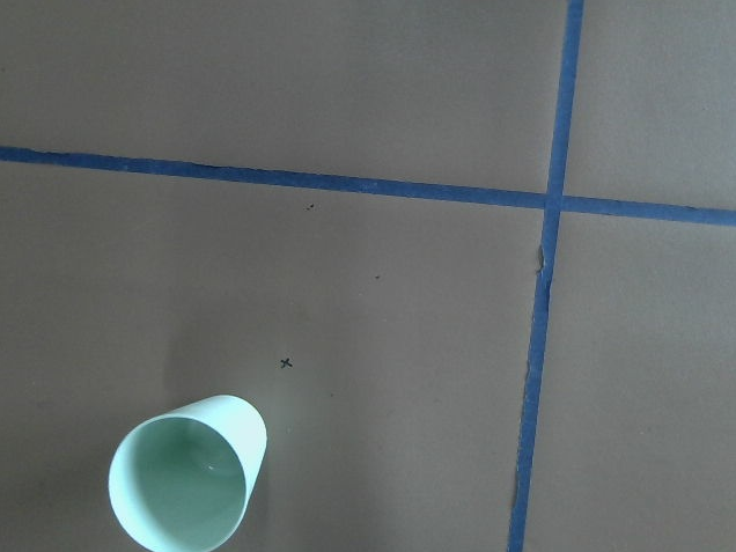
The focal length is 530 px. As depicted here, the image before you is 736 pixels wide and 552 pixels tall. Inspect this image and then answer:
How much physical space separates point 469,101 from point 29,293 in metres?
0.326

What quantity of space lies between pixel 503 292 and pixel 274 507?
0.213m

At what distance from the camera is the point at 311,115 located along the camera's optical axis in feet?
1.164

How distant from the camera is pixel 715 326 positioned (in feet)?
1.136

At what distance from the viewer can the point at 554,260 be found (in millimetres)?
350

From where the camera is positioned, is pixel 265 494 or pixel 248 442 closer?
pixel 248 442

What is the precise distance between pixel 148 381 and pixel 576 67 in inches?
13.89

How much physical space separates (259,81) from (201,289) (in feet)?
0.475

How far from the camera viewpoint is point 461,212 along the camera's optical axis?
0.352 meters

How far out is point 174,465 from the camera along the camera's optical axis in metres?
0.346

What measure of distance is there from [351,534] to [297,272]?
0.181 m

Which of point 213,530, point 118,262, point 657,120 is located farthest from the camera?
point 118,262

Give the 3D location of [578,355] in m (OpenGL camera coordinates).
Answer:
(0.138, -0.053, -0.352)

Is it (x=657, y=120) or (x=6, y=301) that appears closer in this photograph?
(x=657, y=120)

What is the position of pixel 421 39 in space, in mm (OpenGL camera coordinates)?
(35, 154, -349)

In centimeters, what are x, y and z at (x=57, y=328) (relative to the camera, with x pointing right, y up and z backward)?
(-21.4, -3.6, -36.9)

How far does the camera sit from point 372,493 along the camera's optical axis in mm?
362

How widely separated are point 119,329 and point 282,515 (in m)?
0.169

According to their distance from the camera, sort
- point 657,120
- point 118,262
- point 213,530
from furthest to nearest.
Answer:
1. point 118,262
2. point 657,120
3. point 213,530

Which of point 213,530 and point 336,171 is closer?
point 213,530

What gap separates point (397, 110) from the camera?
1.154 feet

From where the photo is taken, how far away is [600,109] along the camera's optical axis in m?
0.345

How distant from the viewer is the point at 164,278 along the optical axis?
364mm
